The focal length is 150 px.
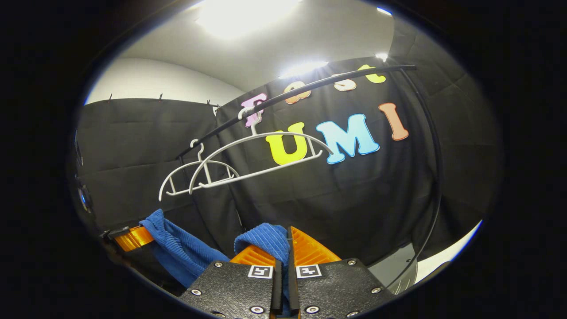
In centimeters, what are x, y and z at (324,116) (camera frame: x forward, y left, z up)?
(89.1, -27.1, 35.5)

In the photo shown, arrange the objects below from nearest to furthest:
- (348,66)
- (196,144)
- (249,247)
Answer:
1. (249,247)
2. (196,144)
3. (348,66)

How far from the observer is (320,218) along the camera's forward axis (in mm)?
758

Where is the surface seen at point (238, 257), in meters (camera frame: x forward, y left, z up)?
(0.082, 0.035, -0.083)

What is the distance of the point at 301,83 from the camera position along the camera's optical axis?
102.3 cm

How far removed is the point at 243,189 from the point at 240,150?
36.6 cm

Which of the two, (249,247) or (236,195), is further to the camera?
(236,195)

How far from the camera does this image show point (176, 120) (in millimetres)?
873

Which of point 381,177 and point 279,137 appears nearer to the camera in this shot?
point 381,177

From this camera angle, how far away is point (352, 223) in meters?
0.689

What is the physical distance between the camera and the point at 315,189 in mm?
807

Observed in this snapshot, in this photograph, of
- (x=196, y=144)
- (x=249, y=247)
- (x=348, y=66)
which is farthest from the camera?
(x=348, y=66)

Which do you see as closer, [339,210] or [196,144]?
[196,144]

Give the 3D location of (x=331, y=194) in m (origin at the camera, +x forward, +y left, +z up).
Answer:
(0.764, -0.266, -0.207)

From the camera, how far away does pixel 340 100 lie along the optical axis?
862 mm

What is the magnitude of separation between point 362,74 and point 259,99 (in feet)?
3.568

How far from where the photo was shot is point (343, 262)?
0.065 metres

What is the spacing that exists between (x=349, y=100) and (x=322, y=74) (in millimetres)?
410

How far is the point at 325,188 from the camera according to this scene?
78.3cm

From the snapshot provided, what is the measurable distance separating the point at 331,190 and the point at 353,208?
17.9 cm

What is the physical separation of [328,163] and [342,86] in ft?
2.282

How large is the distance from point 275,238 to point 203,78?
9.040 ft

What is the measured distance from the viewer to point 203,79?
68.25 inches
